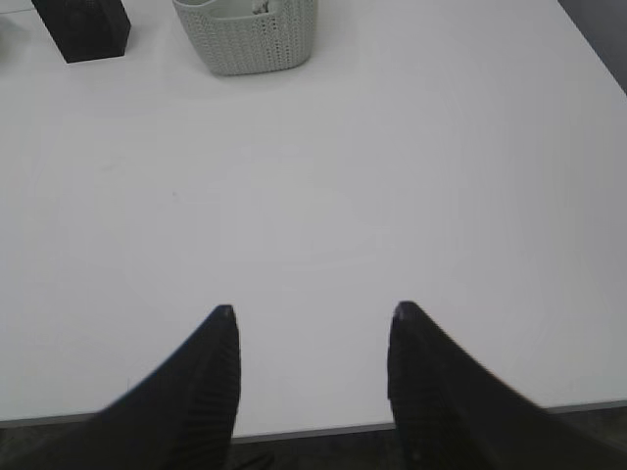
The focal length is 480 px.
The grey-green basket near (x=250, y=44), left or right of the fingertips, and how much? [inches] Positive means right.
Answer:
-2.2
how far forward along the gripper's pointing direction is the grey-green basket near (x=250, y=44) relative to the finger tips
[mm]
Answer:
439
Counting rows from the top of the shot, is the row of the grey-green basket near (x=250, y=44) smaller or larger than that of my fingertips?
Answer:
smaller
